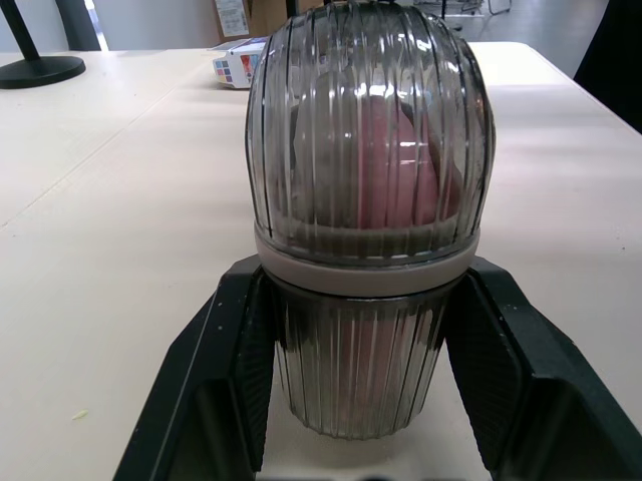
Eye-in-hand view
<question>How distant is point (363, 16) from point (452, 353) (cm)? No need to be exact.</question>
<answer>Around 7 centimetres</answer>
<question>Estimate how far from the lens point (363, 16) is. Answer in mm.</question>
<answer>Around 70 millimetres</answer>
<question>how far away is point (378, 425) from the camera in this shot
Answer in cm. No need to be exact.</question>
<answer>Around 10 centimetres</answer>
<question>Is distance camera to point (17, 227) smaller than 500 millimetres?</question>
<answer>Yes</answer>
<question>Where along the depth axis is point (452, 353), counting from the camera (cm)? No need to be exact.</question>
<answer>Around 9 centimetres</answer>
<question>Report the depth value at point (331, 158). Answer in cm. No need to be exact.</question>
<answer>Around 6 centimetres</answer>
